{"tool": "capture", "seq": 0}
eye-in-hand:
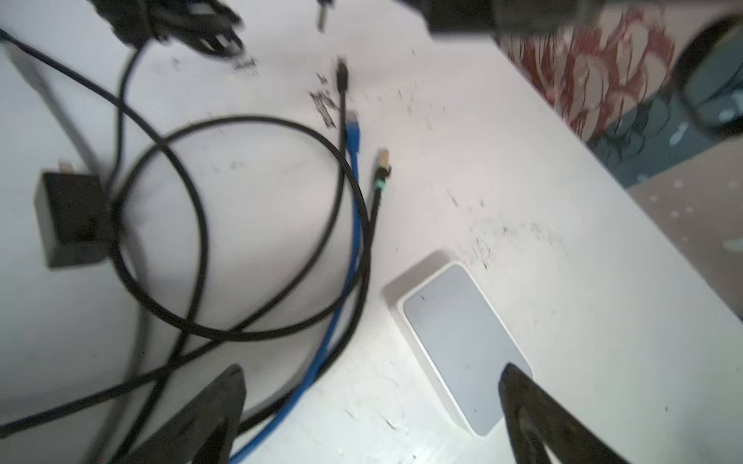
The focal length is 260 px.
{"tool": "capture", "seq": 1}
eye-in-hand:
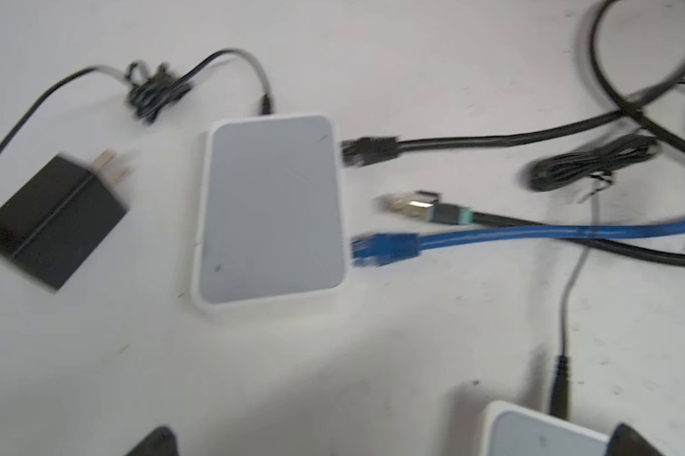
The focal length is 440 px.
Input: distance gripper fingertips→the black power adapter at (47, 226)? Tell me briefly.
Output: About 7.2 in straight-line.
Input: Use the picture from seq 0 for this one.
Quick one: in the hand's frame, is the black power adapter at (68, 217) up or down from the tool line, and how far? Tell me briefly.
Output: Approximately 0.8 in up.
